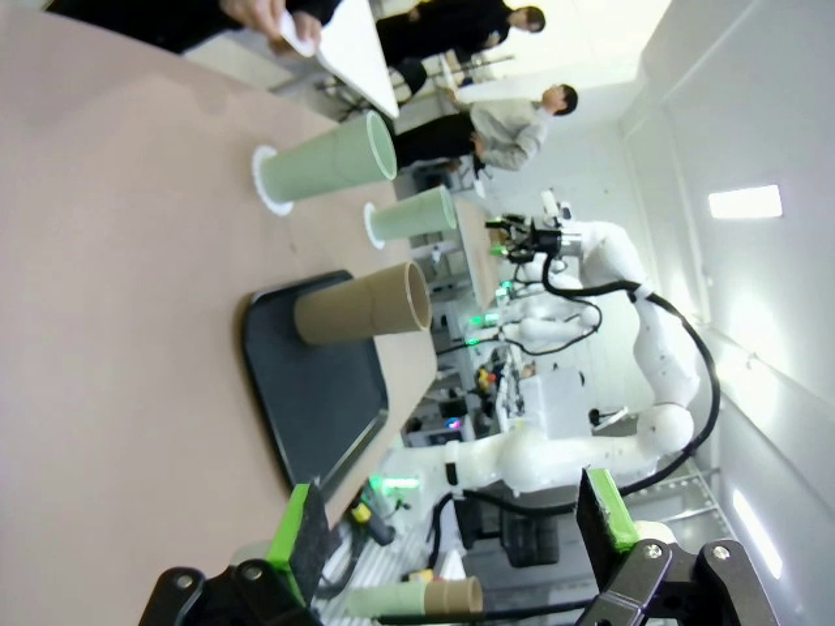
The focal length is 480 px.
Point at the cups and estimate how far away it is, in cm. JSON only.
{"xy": [363, 304], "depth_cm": 55.6}
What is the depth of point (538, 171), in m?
4.846
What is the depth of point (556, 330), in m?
2.478
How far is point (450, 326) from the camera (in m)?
2.514
